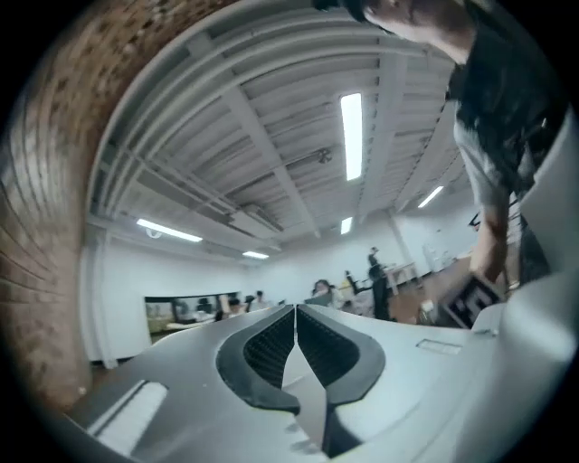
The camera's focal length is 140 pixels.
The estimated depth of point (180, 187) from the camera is 1.74 m.
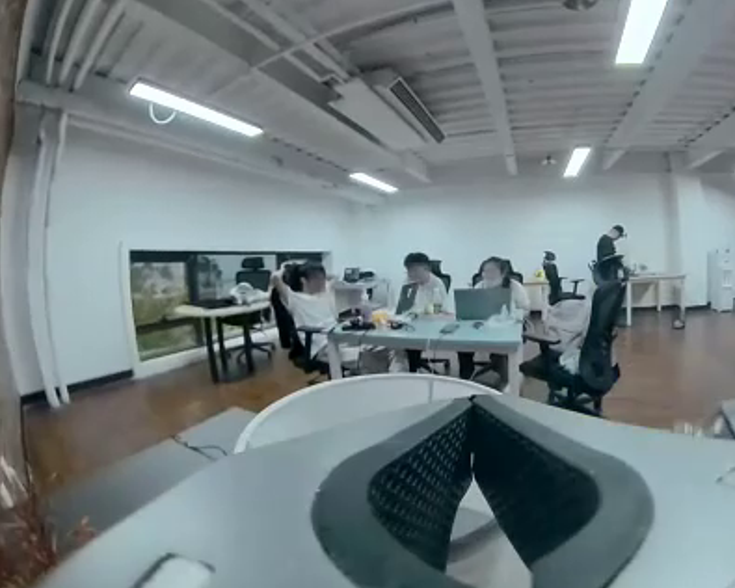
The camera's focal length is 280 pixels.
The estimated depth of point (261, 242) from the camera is 4.33 m.
